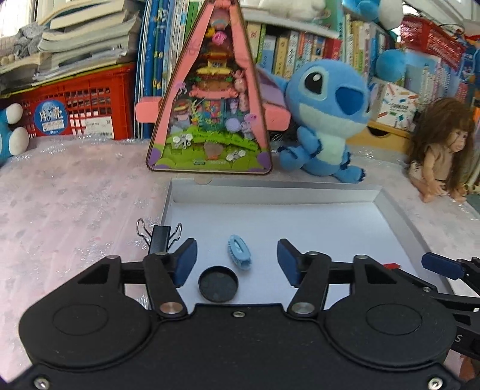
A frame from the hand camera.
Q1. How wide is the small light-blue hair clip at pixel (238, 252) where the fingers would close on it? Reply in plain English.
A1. Looks like 1.8 centimeters.

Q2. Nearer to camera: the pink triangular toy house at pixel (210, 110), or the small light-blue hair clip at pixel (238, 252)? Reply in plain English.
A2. The small light-blue hair clip, I think.

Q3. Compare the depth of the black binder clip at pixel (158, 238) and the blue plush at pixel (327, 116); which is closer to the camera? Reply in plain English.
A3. Looks like the black binder clip.

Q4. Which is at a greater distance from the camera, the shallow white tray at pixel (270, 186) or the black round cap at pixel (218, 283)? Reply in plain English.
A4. That would be the shallow white tray.

